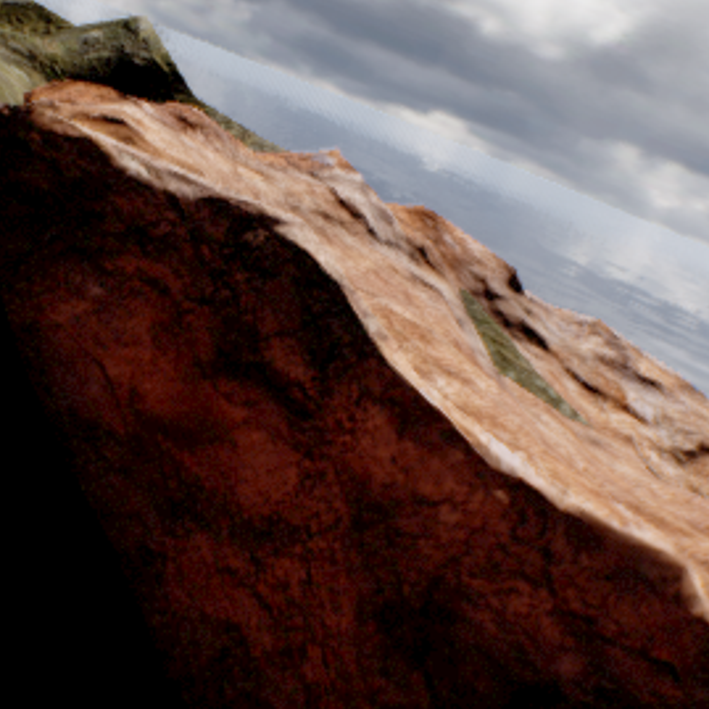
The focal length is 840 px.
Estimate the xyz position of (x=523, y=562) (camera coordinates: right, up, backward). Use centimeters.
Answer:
(357, -456, -1982)

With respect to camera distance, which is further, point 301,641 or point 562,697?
point 562,697

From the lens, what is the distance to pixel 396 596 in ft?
61.3

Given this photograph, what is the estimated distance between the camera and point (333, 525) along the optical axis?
59.2 ft

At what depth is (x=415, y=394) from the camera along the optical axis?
18.5 meters

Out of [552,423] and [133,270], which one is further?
[552,423]

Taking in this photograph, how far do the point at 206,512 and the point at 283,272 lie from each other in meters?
5.64

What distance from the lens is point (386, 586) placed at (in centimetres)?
1859

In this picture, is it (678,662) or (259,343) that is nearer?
(259,343)

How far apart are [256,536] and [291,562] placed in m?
0.95

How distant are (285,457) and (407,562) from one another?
11.3 feet

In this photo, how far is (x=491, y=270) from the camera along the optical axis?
36881mm

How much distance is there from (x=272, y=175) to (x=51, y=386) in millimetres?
12364

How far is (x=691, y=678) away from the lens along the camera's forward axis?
21896 mm

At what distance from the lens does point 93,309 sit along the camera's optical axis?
62.4ft

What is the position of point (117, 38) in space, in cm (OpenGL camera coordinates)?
(-1182, 1574, -3975)

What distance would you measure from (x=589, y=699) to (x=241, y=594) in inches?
332

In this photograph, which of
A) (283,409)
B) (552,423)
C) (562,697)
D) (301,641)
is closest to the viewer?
(301,641)

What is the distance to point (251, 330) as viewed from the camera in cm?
1926

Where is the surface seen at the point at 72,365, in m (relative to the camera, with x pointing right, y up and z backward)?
(-6.58, -0.23, -18.83)

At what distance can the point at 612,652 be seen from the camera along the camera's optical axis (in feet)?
68.9

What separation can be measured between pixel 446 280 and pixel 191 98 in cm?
1628

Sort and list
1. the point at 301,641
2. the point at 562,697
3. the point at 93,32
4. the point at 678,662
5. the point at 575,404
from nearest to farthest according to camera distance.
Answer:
the point at 301,641, the point at 562,697, the point at 678,662, the point at 575,404, the point at 93,32
